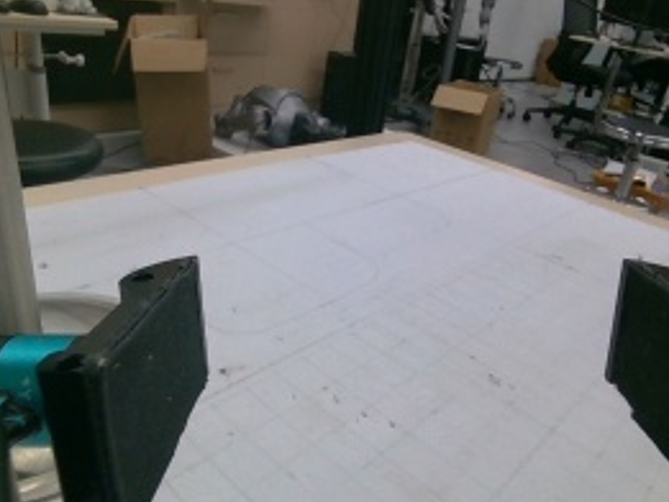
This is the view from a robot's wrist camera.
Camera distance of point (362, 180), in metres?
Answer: Around 0.585 metres.
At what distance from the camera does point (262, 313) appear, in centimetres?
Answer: Around 33.9 centimetres.
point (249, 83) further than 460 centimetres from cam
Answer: No.
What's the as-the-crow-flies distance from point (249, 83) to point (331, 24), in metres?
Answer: Around 0.724 metres.
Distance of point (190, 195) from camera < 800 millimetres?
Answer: Yes.
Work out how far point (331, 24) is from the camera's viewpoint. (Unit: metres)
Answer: Around 3.506 metres.
